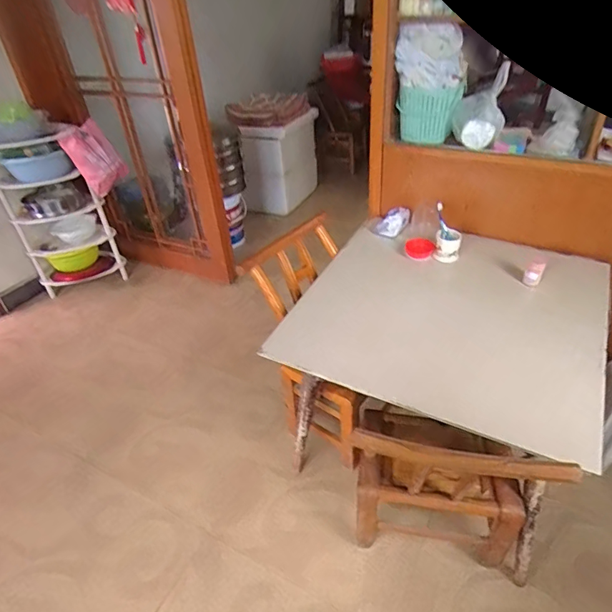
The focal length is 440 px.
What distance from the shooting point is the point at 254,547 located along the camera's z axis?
4.369 feet

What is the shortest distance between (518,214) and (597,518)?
941 millimetres

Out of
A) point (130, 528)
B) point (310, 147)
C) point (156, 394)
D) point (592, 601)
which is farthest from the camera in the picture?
point (310, 147)

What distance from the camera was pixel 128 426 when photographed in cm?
166.7

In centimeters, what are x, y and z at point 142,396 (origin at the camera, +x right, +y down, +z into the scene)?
(-65.4, 36.0, 177.5)

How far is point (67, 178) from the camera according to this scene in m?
1.990

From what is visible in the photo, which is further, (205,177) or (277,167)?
(277,167)

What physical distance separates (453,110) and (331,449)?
3.883 feet

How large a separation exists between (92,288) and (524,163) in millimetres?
2054

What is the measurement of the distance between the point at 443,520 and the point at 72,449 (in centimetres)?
129.5

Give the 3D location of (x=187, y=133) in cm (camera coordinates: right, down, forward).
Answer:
(-49.8, -72.3, 187.1)

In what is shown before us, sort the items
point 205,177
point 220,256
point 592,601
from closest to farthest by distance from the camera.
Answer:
point 592,601
point 205,177
point 220,256

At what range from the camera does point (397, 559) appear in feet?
4.179

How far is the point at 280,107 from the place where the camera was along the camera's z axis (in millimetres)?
2584

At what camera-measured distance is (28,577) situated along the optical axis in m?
1.298

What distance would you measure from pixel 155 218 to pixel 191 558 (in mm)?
1615

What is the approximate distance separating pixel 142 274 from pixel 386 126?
1672 mm

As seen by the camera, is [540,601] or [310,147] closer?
[540,601]

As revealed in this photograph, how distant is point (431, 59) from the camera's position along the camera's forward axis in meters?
1.215

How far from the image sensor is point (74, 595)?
126.3 cm

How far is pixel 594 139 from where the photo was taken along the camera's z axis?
1.190 metres

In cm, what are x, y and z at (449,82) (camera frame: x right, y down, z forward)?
(41.6, -64.6, 128.4)

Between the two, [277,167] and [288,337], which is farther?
[277,167]
